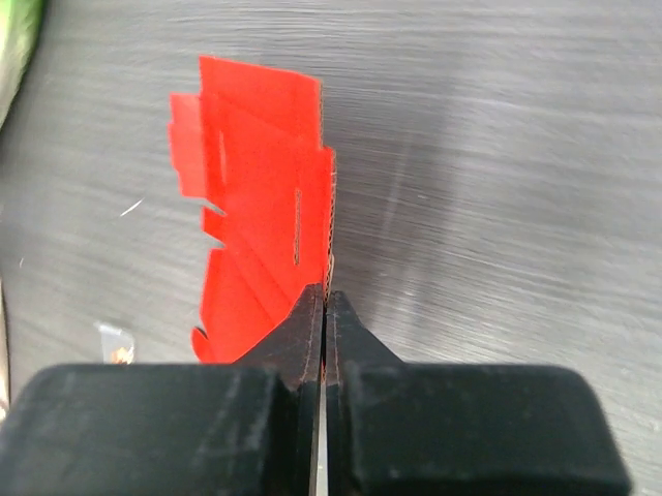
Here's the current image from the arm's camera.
Estimate how far from the lens point (529, 187) is. Around 24.1 centimeters.
Estimate how far from the lens point (187, 311) is. Around 33.3 centimeters.
Estimate how far from the lens point (579, 94) is. Around 23.2 centimeters.
Estimate how far from the lens point (40, 174) is. Around 40.4 centimeters.
Estimate how far from the lens point (340, 154) is. Around 28.6 centimeters.
Estimate how far from the lens point (550, 338) is. Around 23.5 centimeters.
For this image, is point (316, 68) less than 40 centimeters away from the camera? yes
